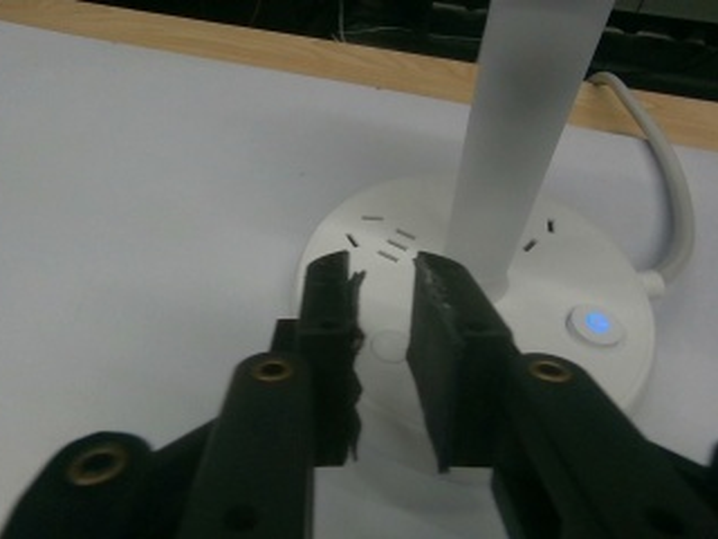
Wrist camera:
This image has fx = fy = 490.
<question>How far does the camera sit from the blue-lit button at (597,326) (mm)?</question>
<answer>~150 mm</answer>
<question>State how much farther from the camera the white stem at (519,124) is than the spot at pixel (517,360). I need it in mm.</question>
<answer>~37 mm</answer>
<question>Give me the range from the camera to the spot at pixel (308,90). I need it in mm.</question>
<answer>~300 mm</answer>
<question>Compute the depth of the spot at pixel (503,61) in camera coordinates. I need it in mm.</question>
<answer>~106 mm</answer>
